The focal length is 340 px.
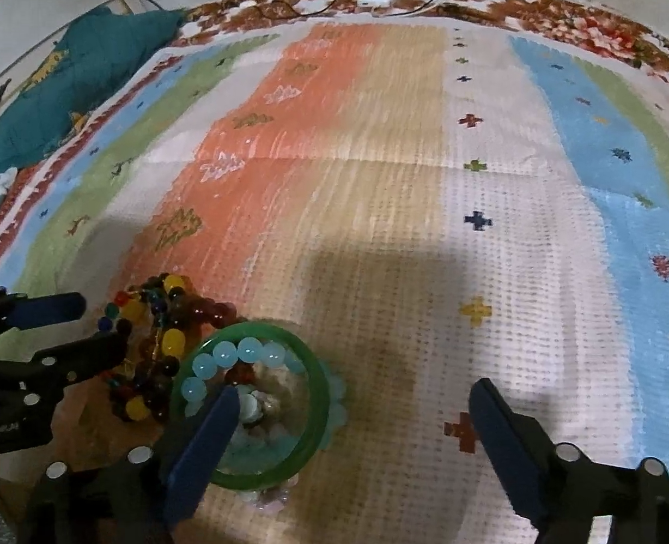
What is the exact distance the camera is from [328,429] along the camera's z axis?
12.3 centimetres

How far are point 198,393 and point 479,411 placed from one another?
0.11 metres

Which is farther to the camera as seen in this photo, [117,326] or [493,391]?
[117,326]

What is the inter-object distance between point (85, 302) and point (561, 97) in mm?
474

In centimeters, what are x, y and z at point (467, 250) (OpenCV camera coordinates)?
(7.0, -1.2, 16.7)

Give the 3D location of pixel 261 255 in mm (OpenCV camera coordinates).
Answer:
(-41, -9, 186)

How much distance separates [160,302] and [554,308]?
204 mm

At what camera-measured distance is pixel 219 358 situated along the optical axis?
5.40 inches

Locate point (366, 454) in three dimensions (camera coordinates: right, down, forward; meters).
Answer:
(0.012, 0.072, 0.119)

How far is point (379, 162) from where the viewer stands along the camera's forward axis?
0.723ft

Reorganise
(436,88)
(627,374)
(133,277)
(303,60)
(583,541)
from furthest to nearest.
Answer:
1. (303,60)
2. (436,88)
3. (133,277)
4. (627,374)
5. (583,541)

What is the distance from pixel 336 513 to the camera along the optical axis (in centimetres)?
10.6

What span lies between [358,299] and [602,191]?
0.636 ft

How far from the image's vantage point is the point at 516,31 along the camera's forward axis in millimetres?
411

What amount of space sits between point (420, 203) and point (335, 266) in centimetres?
6.5

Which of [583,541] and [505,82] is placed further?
[505,82]

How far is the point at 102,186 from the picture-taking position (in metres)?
0.28

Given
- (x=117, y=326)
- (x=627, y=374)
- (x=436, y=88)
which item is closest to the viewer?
(x=627, y=374)

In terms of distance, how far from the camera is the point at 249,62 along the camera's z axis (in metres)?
0.40

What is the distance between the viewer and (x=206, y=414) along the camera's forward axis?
0.272 ft

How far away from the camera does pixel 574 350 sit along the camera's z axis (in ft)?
0.41

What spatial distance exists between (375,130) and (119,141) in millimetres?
325

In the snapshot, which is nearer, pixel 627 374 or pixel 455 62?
pixel 627 374
